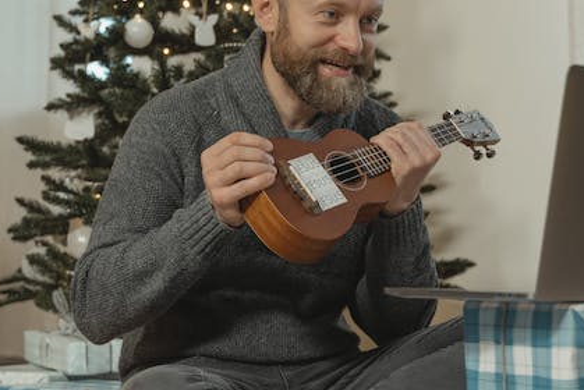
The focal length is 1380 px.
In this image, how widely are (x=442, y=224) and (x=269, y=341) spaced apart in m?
1.43

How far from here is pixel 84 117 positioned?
3074mm

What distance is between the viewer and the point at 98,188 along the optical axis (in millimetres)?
3087

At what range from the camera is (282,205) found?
5.30 ft

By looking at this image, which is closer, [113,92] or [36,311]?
[113,92]

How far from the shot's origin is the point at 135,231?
5.86ft

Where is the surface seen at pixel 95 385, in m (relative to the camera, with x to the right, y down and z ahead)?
(-0.34, 0.33, 2.44)

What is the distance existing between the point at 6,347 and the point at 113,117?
1.19m

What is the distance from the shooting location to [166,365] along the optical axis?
5.63 feet

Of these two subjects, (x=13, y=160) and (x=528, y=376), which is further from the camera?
(x=13, y=160)

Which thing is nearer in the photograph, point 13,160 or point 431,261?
point 431,261

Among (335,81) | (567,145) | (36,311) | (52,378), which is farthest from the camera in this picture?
(36,311)

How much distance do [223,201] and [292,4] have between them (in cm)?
38

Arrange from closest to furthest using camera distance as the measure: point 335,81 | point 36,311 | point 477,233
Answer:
point 335,81 < point 477,233 < point 36,311

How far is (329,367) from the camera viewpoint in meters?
1.91

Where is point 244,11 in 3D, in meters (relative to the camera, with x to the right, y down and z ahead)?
(-0.10, -0.40, 2.97)

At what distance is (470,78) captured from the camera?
10.6ft

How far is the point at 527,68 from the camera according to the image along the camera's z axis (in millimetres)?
3122

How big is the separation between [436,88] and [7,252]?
4.88ft

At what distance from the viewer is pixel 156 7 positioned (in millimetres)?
3002

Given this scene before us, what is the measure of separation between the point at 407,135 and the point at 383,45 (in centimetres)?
172

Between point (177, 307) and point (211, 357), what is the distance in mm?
81

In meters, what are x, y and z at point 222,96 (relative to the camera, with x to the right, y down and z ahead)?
(-0.10, -0.14, 1.92)
